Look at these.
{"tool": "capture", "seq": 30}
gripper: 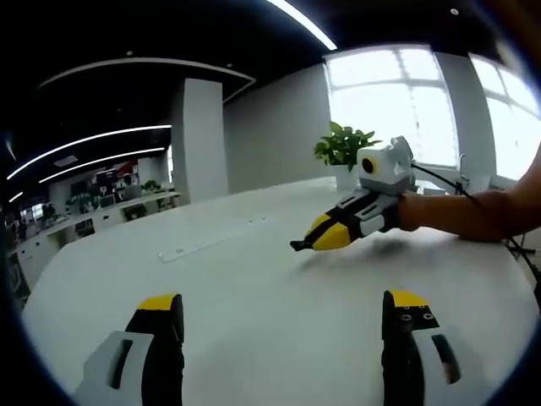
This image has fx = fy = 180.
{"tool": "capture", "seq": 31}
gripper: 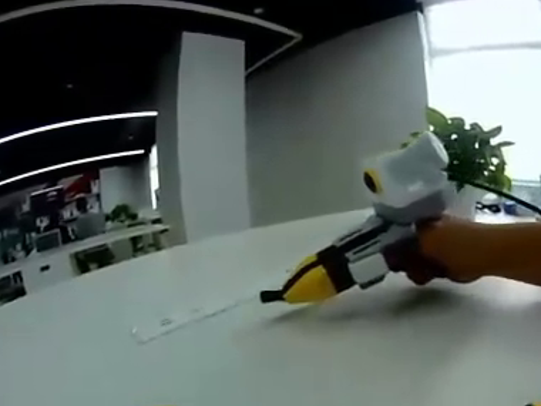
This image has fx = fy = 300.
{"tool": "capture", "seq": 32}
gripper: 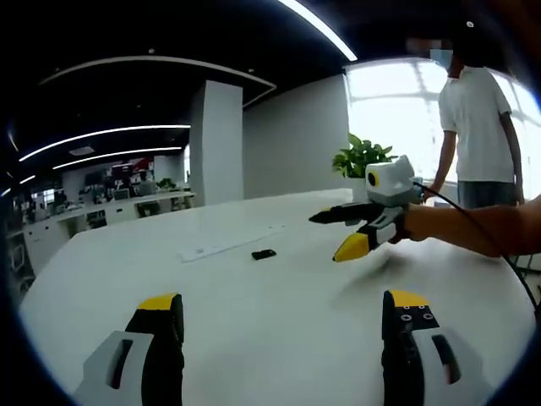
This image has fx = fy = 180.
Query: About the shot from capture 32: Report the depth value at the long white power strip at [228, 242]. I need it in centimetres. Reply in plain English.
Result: Around 38.5 centimetres.
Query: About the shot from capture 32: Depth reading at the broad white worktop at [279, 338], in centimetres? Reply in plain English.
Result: Approximately 13.7 centimetres.
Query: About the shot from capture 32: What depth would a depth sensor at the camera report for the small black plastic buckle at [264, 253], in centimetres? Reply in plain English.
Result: It's roughly 31.9 centimetres from the lens.
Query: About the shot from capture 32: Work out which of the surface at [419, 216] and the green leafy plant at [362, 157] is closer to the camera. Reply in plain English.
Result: The nearer one is the surface at [419, 216].
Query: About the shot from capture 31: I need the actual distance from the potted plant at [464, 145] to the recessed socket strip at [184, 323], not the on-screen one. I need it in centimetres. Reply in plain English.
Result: Somewhere around 82.9 centimetres.
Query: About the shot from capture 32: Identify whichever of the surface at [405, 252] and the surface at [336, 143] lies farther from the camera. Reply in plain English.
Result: Farther: the surface at [336, 143]
